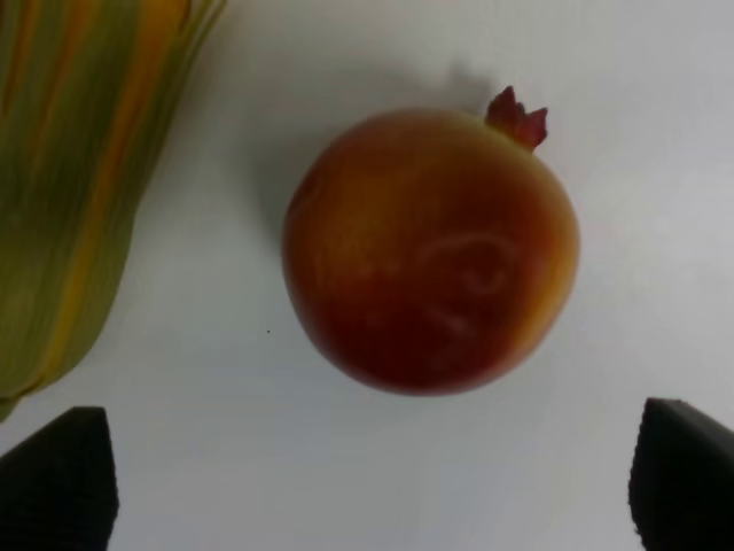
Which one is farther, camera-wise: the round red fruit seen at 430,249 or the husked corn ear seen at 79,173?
The husked corn ear
